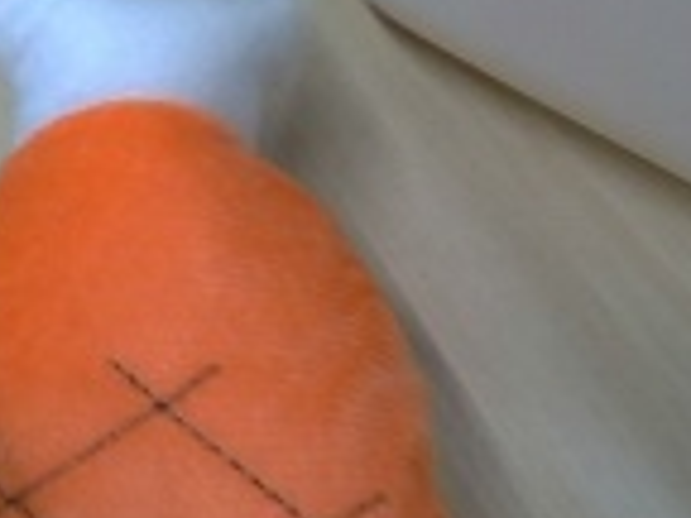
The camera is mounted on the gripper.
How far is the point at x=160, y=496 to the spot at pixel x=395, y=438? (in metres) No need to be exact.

0.03

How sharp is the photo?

Quite blurry and low in detail.

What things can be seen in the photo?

There is a soft-looking orange item with dark stitched lines, a pale part behind its top end, and a plain greyish surface with a pale shape in the top right corner.

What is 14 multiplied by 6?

It is 84.

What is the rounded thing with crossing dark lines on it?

It looks like part of a soft fabric toy with stitching on it.

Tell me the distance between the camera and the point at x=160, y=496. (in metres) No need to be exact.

0.11

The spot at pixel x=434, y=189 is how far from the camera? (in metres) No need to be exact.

0.19

